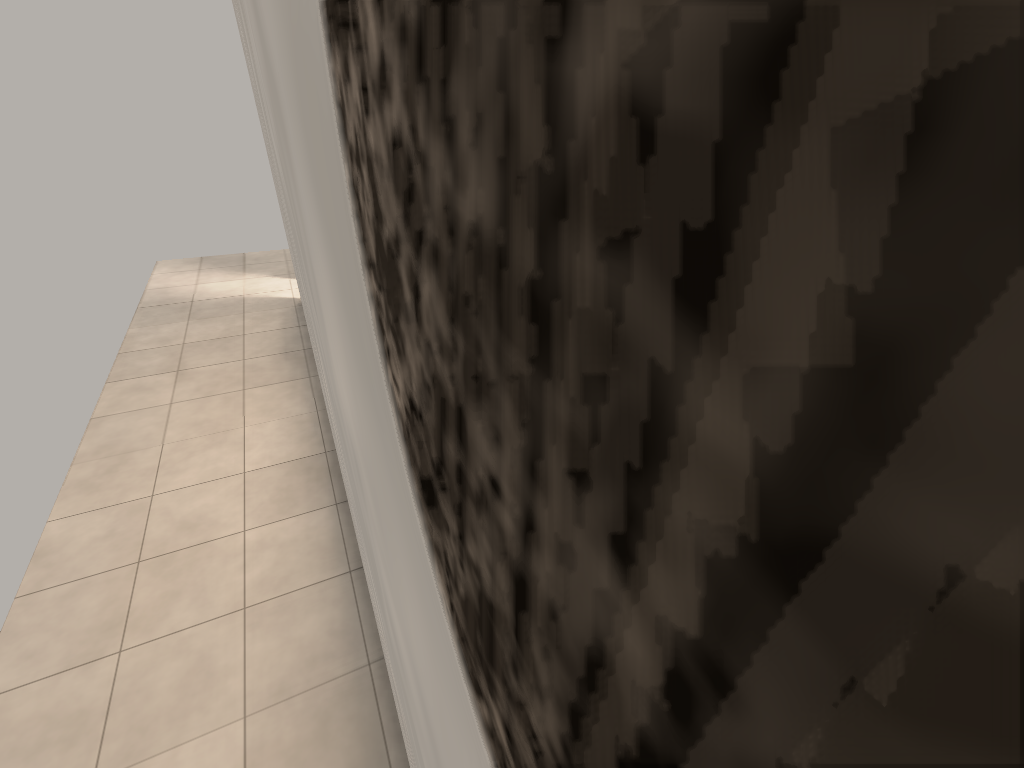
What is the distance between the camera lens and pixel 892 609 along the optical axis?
0.202 feet

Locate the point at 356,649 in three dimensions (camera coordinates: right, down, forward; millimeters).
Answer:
(-428, 731, 1276)

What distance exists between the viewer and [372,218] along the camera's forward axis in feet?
1.158

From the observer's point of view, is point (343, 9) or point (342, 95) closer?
point (343, 9)

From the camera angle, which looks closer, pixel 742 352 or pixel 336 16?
pixel 742 352

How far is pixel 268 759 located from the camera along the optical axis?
1.068m

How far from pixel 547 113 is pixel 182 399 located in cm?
256.9

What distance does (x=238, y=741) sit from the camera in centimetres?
109.4

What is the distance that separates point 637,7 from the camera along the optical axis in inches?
3.12

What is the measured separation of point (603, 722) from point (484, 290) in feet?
0.510

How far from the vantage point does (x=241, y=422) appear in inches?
80.38

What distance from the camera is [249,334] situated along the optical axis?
268.7 centimetres

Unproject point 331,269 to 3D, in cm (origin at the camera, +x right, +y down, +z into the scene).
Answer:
(-1.3, -0.8, 3.4)

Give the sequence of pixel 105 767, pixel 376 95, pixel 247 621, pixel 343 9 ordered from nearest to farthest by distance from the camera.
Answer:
1. pixel 376 95
2. pixel 343 9
3. pixel 105 767
4. pixel 247 621

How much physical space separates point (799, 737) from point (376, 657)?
1426 mm

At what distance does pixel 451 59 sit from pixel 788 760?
0.203m

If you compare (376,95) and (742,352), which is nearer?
(742,352)

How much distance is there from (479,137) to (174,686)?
5.208 ft

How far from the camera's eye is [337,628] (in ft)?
4.332

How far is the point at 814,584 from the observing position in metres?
0.072

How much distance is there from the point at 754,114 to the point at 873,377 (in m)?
0.039

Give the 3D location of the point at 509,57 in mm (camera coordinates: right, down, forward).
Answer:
(-1, -85, 121)

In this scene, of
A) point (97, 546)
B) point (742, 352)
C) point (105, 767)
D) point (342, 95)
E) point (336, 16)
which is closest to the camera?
point (742, 352)
